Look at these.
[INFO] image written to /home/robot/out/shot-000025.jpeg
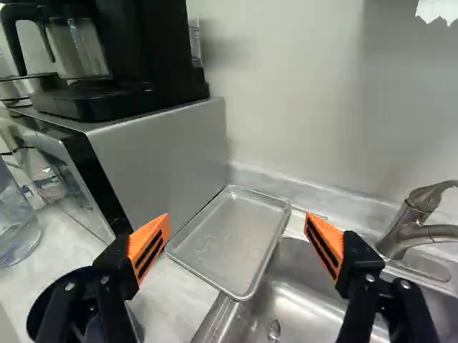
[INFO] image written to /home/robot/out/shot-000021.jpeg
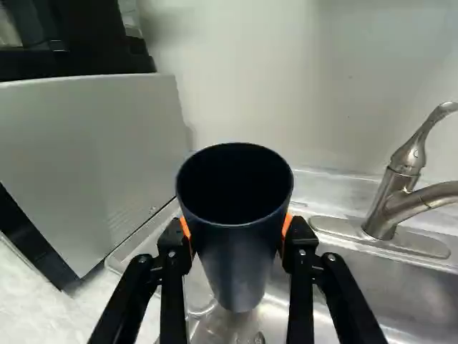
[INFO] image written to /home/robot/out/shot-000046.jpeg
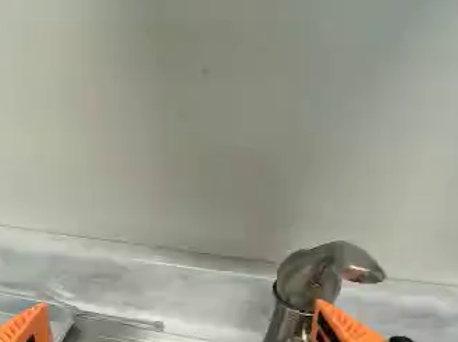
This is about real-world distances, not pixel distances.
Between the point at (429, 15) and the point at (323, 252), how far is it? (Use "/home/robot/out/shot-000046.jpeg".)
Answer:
roughly 18.8 centimeters
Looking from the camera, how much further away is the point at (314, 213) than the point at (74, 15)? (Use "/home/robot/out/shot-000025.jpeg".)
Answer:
roughly 26.0 centimeters
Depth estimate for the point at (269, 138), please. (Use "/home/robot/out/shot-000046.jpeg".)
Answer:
roughly 32.8 centimeters
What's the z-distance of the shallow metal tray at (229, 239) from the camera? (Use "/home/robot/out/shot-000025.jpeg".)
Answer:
roughly 45.9 centimeters
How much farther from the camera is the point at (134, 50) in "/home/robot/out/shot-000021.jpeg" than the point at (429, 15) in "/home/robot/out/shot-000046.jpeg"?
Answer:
5.6 centimeters
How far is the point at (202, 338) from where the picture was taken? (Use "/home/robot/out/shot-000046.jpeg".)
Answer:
roughly 39.1 centimeters
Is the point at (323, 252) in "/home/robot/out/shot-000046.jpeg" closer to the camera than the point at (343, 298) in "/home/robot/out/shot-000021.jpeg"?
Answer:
no
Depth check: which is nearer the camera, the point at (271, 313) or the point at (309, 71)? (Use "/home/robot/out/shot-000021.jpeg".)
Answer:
the point at (309, 71)
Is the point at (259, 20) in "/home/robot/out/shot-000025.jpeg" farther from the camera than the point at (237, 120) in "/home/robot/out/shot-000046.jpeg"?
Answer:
yes
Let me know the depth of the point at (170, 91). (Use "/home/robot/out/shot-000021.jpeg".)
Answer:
roughly 39.7 centimeters
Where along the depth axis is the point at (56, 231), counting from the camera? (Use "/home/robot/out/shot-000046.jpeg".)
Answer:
roughly 39.5 centimeters
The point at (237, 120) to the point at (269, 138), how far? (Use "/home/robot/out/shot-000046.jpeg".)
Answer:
roughly 3.4 centimeters
